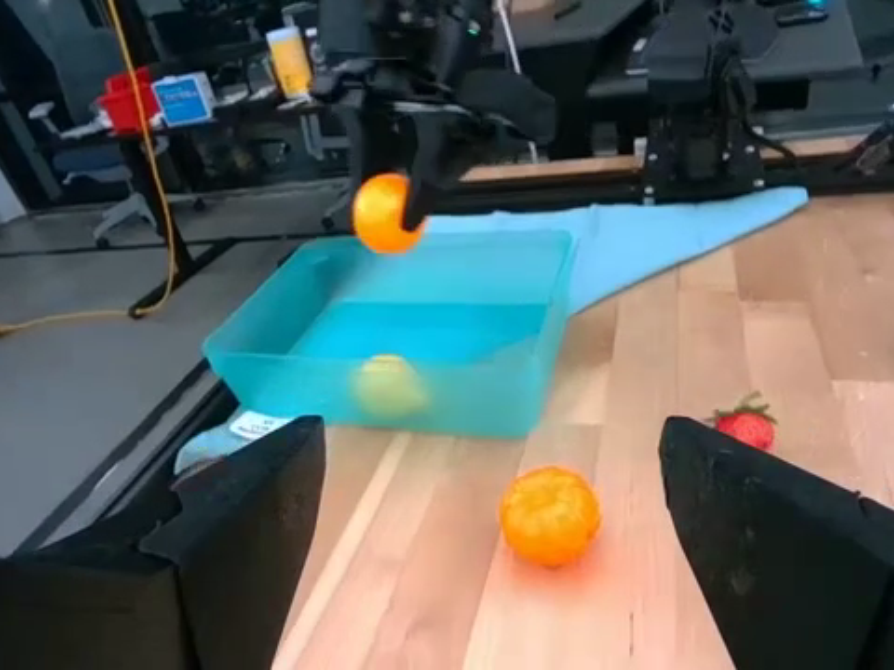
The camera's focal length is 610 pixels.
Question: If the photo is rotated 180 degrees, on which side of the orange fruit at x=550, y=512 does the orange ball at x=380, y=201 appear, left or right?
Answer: Right.

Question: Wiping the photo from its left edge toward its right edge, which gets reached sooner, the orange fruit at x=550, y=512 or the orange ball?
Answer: The orange ball.

